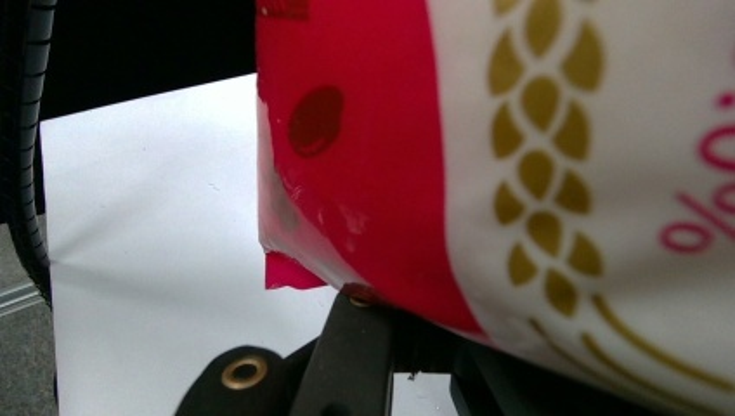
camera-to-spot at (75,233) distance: 22.4 centimeters.
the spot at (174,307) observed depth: 18.6 centimeters.
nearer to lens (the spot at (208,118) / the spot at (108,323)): The spot at (108,323).
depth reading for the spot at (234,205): 24.0 centimeters.
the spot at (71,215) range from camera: 23.5 centimeters.
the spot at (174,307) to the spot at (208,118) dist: 19.0 centimeters.
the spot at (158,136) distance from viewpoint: 30.3 centimeters.
